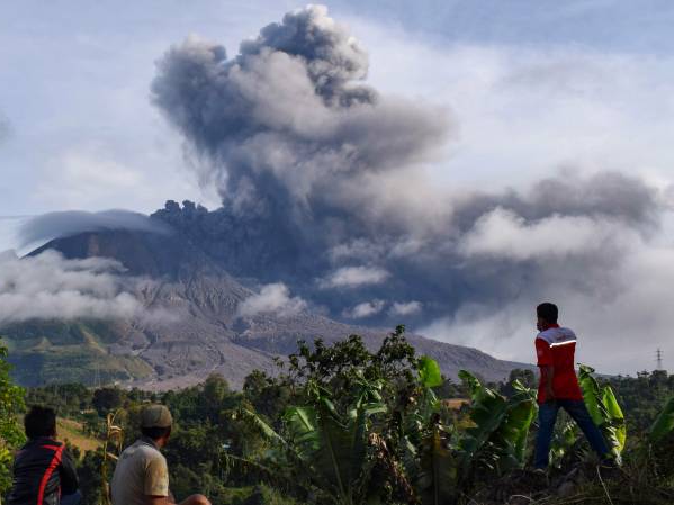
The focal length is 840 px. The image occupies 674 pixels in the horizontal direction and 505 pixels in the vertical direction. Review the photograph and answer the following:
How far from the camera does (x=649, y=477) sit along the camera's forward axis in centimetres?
728

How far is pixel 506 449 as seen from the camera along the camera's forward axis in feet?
32.6

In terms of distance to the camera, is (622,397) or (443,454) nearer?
(443,454)

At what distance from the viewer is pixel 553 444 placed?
36.9 ft

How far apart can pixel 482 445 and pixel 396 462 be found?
1.00m

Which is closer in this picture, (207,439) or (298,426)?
(298,426)

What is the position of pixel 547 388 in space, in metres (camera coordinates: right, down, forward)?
(2.14, 1.39, 8.71)

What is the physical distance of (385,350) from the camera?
21271 mm

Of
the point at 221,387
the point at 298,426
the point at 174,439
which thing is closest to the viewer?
the point at 298,426

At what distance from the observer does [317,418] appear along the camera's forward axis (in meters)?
10.0

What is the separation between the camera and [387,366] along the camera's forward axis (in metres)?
21.3

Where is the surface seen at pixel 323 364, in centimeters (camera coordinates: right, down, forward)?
(-36, 299, 2243)

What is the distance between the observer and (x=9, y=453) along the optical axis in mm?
15839

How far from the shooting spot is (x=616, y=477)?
301 inches

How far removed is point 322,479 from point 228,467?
1.54 metres

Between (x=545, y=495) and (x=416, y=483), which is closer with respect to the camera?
(x=545, y=495)

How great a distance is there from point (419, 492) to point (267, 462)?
2.90 m

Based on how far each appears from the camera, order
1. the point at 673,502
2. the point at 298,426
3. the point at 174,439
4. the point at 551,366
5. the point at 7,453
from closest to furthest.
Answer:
1. the point at 673,502
2. the point at 551,366
3. the point at 298,426
4. the point at 7,453
5. the point at 174,439

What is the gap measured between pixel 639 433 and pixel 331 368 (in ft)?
45.2

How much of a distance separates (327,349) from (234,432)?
25.7 metres

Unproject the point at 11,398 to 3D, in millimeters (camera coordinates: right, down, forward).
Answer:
(-6250, 2815, 15964)

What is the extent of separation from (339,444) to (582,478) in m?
3.19

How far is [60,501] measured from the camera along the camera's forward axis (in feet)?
20.0
